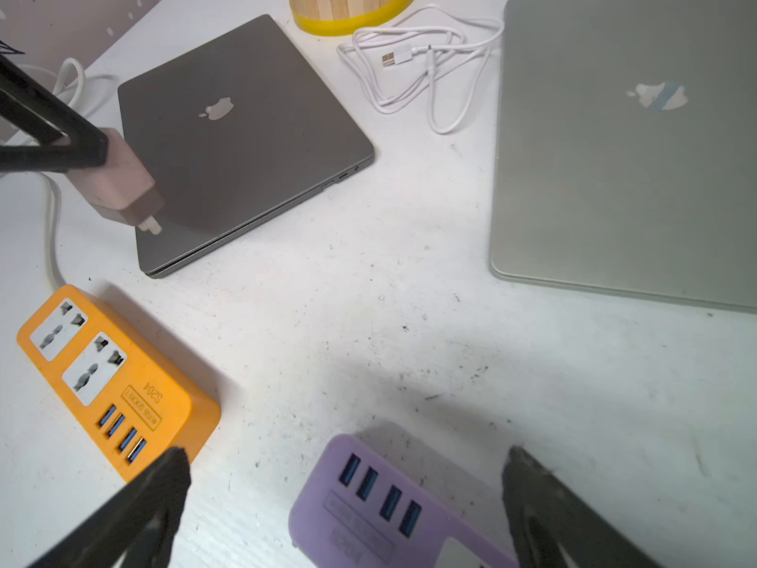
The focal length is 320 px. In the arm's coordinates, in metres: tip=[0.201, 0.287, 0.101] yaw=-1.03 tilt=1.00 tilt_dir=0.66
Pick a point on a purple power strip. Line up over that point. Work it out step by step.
Purple power strip: at (366, 519)
Where the gripper would land: (365, 470)
Offset right in the image ≈ -0.001 m
Offset up in the image ≈ -0.017 m
Image right, in the arm's axes = (cos(yaw), sin(yaw)) = (cos(-1.03), sin(-1.03)) = (0.515, -0.857)
Image up, in the arm's axes = (-sin(yaw), cos(yaw)) = (0.857, 0.515)
Move = offset right × image right + offset up × image up = -0.001 × (0.515, -0.857) + (-0.017) × (0.857, 0.515) = (-0.015, -0.008) m
Target = tip + move = (0.201, 0.287) + (-0.015, -0.008) = (0.186, 0.279) m
Distance to move = √((-0.015)² + (-0.008)²) = 0.017 m
Lined up before moving (within 0.02 m)? 0.017 < 0.02, so yes
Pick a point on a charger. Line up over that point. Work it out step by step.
Charger: at (139, 407)
Where the gripper would land: (365, 470)
Offset right in the image ≈ -0.128 m
Offset up in the image ≈ 0.029 m
Image right, in the arm's axes = (cos(yaw), sin(yaw)) = (cos(-1.03), sin(-1.03)) = (0.515, -0.857)
Image up, in the arm's axes = (-sin(yaw), cos(yaw)) = (0.857, 0.515)
Move = offset right × image right + offset up × image up = -0.128 × (0.515, -0.857) + 0.029 × (0.857, 0.515) = (-0.041, 0.125) m
Target = tip + move = (0.201, 0.287) + (-0.041, 0.125) = (0.160, 0.412) m
Distance to move = √((-0.041)² + 0.125²) = 0.132 m
Lined up before moving (within 0.02 m)? 0.132 ≥ 0.02, so no
